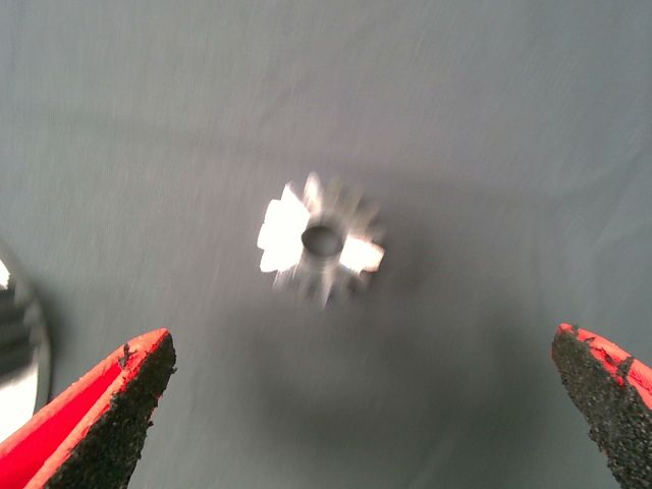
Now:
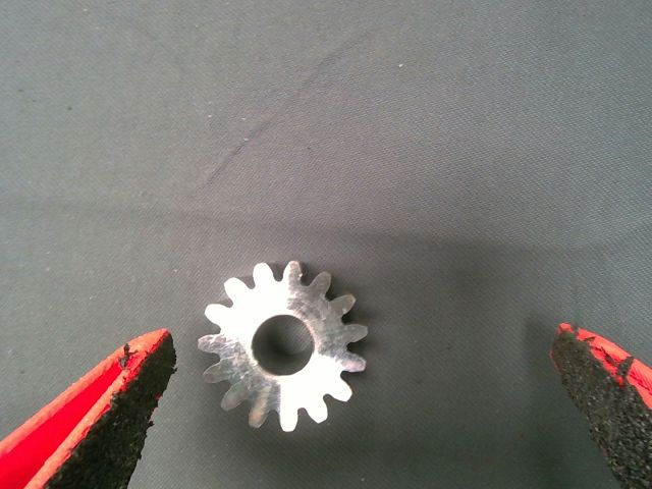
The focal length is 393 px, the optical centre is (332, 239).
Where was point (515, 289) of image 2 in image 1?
[491, 223]
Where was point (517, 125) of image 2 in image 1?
[505, 97]
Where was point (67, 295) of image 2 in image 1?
[142, 201]
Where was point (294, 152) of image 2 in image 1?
[331, 101]
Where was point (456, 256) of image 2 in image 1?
[450, 194]
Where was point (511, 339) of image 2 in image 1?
[485, 261]
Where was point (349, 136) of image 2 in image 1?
[376, 93]
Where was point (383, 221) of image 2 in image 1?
[396, 162]
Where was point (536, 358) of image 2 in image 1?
[501, 276]
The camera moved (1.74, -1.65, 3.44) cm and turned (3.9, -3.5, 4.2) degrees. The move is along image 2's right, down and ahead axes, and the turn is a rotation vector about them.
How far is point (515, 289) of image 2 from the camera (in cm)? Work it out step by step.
Match in image 1: (491, 223)
Lens distortion: small
Without the rotation = (491, 223) rotated by (-3.9, 3.5, -4.2) degrees = (519, 237)
Parallax in y = 237 - 289 = -52 px
Pixels from centre = 237 - 239 = -2 px
Depth = (focal length × move down - pixels from centre × move ahead) / parallax = (393 × (-1.65) - (-2) × 3.44) / (-52) = (-648.45 - (-6.88)) / (-52) = -641.57 / (-52) = 12.3 cm
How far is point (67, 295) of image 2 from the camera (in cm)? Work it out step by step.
Match in image 1: (142, 201)
Lens distortion: small
Without the rotation = (142, 201) rotated by (-3.9, 3.5, -4.2) degrees = (170, 241)
Parallax in x = 170 - 67 = 103 px
Pixels from centre = 170 - 332 = -162 px
Depth = (focal length × move right - pixels from centre × move ahead) / parallax = (393 × 1.74 - (-162) × 3.44) / 103 = (683.82 - (-557.28)) / 103 = 1241.1 / 103 = 12.0 cm
